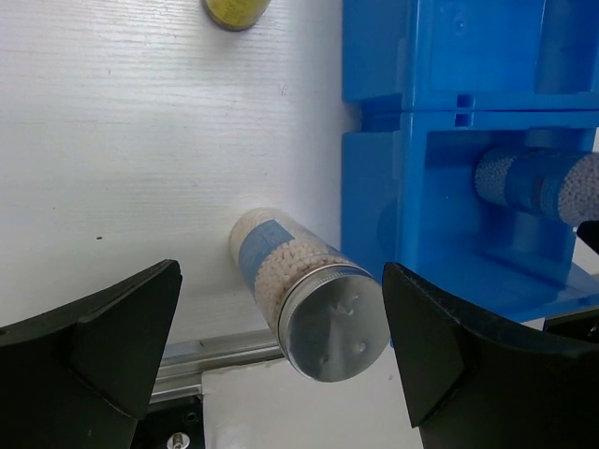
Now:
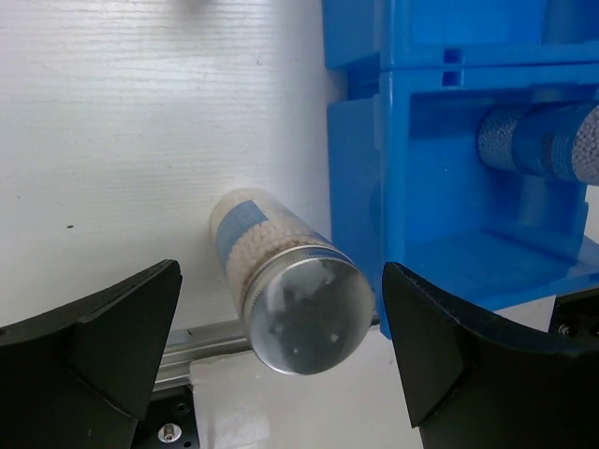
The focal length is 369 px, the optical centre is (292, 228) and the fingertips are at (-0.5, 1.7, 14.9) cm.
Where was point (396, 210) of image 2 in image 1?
[410, 234]
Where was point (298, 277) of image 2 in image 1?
[329, 293]
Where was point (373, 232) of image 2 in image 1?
[385, 252]
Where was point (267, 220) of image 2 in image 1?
[294, 239]
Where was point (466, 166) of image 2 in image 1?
[464, 197]
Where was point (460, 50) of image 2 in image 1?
[471, 96]
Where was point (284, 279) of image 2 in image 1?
[317, 295]
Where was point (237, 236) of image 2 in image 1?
[265, 253]
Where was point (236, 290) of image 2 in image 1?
[268, 304]
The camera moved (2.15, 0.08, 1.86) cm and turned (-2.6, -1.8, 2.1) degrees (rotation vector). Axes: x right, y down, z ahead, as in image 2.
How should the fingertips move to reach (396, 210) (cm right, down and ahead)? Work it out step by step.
In image 1: (410, 234)
Lens distortion: small
With the camera's turn undone = (410, 234) rotated by (2.6, 1.8, -2.1) degrees = (423, 213)
Shift in x = 423 − 396 = 27 px
Pixels from centre = 423 − 292 = 131 px
Depth = (focal length × move right − pixels from centre × move ahead) ÷ shift = (369 × 2.15 − 131 × 1.86) ÷ 27 = (793.35 − 243.66) ÷ 27 = 549.69 ÷ 27 = 20.4 cm
Right of the camera = (x − centre x) × depth ÷ focal length = (396 − 292) × 20.4 ÷ 369 = 5.7 cm
Down from the camera = (y − centre y) × depth ÷ focal length = (210 − 228) × 20.4 ÷ 369 = -1.0 cm
From the fingertips = (right, down, depth) − fingertips = (5.7, -1.0, 20.4) − (-0.5, 1.7, 14.9) = (6.2, -2.7, 5.5) cm
Between the fingers? no
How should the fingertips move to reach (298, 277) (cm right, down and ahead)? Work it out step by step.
In image 1: (329, 293)
Lens distortion: small
With the camera's turn undone = (329, 293) rotated by (2.6, 1.8, -2.1) degrees = (343, 274)
Shift in x = 343 − 298 = 45 px
Pixels from centre = 343 − 292 = 51 px
Depth = (focal length × move right − pixels from centre × move ahead) ÷ shift = (369 × 2.15 − 51 × 1.86) ÷ 45 = (793.35 − 94.86) ÷ 45 = 698.49 ÷ 45 = 15.5 cm
Right of the camera = (x − centre x) × depth ÷ focal length = (298 − 292) × 15.5 ÷ 369 = 0.3 cm
Down from the camera = (y − centre y) × depth ÷ focal length = (277 − 228) × 15.5 ÷ 369 = 2.1 cm
From the fingertips = (right, down, depth) − fingertips = (0.3, 2.1, 15.5) − (-0.5, 1.7, 14.9) = (0.8, 0.4, 0.6) cm
Between the fingers? yes
